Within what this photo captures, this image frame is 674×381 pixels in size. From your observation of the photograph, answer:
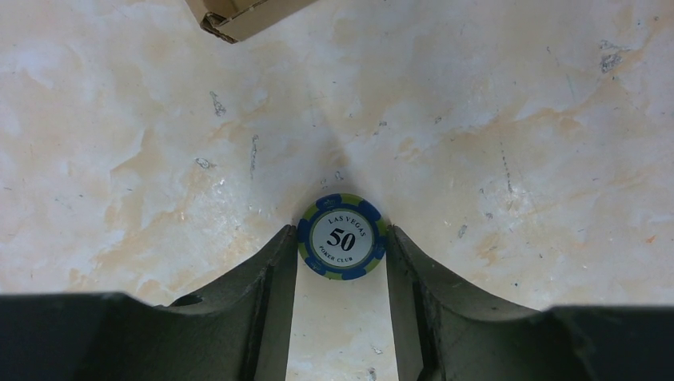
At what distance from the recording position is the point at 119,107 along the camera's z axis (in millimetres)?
144

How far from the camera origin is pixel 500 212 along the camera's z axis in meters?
0.146

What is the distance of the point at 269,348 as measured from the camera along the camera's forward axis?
0.276 ft

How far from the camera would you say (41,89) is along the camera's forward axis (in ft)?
0.473

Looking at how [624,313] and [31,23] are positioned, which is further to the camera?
[31,23]

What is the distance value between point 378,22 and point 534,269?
12.5 cm

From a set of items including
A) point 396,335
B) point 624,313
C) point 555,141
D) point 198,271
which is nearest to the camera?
point 624,313

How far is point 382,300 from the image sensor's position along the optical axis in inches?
6.29

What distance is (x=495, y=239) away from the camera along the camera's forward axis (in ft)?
0.491

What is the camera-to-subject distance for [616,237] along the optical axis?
0.480ft

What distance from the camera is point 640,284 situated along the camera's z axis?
15.1 cm

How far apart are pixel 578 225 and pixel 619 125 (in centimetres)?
4.3

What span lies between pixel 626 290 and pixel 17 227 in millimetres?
280

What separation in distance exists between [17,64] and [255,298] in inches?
5.95

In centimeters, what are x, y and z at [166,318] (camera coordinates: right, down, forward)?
(-2.0, 1.5, 4.2)

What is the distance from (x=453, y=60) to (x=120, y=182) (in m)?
0.150

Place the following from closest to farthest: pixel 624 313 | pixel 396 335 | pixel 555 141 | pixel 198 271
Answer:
pixel 624 313 → pixel 396 335 → pixel 555 141 → pixel 198 271

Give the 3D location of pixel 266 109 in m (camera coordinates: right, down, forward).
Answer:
(-0.029, -0.033, 0.141)

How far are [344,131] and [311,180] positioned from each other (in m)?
0.025

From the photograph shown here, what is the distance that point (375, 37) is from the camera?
0.435ft

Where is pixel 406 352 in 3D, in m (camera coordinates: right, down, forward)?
(0.019, 0.045, 0.096)

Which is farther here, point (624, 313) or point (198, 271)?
point (198, 271)

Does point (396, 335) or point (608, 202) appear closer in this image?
point (396, 335)
